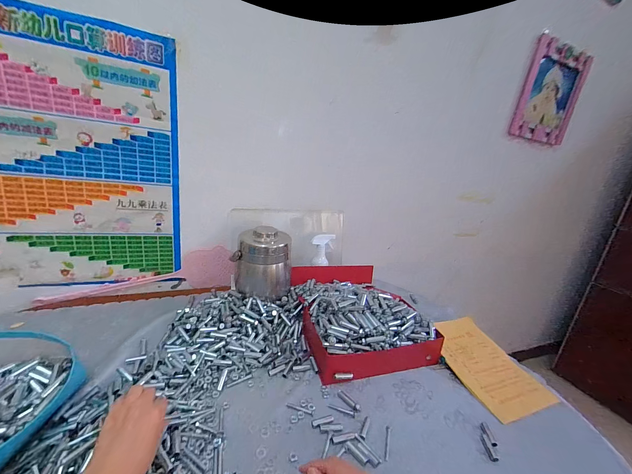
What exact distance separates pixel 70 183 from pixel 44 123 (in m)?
0.140

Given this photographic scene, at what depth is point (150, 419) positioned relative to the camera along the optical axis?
0.352 meters

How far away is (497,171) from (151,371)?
5.074 feet

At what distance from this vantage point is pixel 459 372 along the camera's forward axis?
62.9 cm

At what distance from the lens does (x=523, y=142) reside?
1.151 metres

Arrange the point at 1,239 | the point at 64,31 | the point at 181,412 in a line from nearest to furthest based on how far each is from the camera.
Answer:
the point at 181,412 < the point at 64,31 < the point at 1,239

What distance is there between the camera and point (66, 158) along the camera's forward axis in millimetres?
659

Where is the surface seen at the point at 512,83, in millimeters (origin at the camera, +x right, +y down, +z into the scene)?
(764, -594, 1041)

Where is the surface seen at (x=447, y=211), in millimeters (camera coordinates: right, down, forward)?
(639, -122, 1308)

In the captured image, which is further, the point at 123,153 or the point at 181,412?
the point at 123,153

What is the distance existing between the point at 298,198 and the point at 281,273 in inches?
11.97

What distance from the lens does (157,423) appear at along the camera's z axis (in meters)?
0.359

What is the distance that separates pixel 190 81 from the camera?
2.318 feet

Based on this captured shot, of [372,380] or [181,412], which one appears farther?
[372,380]

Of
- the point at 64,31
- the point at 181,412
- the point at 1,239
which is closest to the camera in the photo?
the point at 181,412

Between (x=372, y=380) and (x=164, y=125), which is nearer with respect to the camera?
(x=372, y=380)

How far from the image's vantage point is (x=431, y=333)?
640 millimetres

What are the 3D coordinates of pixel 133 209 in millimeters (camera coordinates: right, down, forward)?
(-504, -76, 739)

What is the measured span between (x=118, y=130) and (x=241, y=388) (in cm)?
68.0

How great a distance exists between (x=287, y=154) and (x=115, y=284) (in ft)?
2.147

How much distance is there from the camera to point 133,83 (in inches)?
25.66

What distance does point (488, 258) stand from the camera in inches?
58.37

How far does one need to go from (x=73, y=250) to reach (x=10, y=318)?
0.197m
